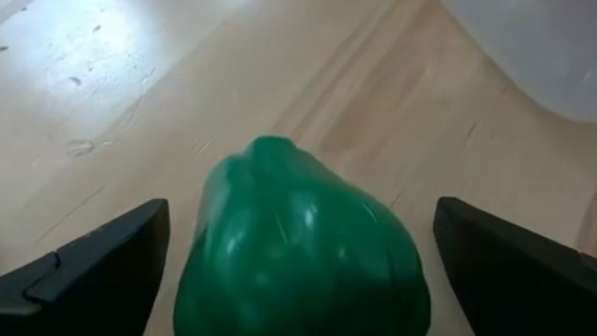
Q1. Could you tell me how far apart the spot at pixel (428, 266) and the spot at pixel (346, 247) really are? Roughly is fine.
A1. I get 5 centimeters.

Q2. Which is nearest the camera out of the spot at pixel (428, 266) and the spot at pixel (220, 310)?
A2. The spot at pixel (220, 310) is closer to the camera.

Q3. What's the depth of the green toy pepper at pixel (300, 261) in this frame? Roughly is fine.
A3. 7 centimeters, roughly.

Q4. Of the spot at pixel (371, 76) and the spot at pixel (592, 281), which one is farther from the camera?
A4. The spot at pixel (371, 76) lies farther out.

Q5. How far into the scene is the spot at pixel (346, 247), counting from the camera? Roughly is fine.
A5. Approximately 7 centimeters.

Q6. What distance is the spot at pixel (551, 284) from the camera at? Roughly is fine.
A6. Maybe 7 centimeters.

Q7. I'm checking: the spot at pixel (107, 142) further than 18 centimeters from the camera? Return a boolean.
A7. False

